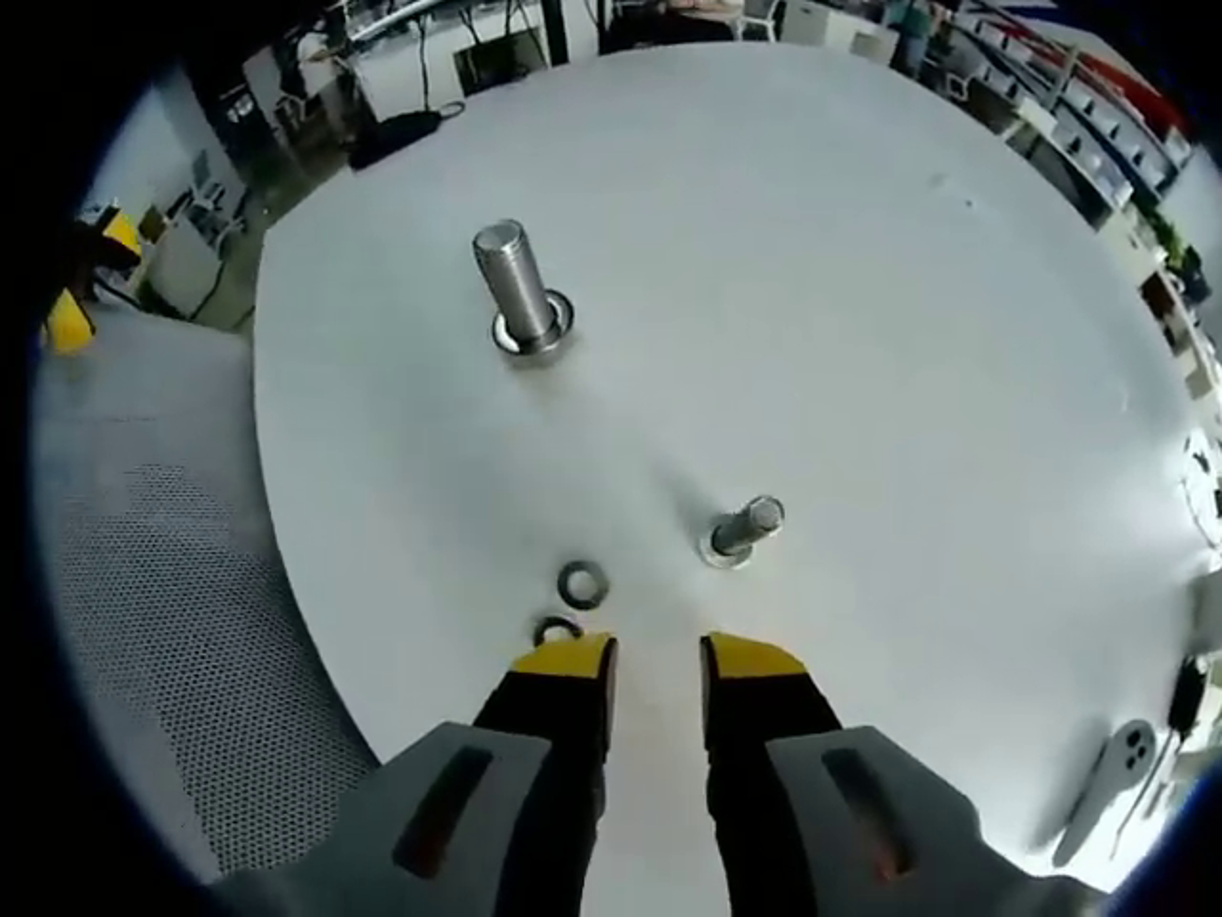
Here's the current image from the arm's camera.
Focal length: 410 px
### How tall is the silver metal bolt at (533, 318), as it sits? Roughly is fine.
7 cm

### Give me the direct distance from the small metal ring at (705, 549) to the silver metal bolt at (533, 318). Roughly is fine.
11 cm

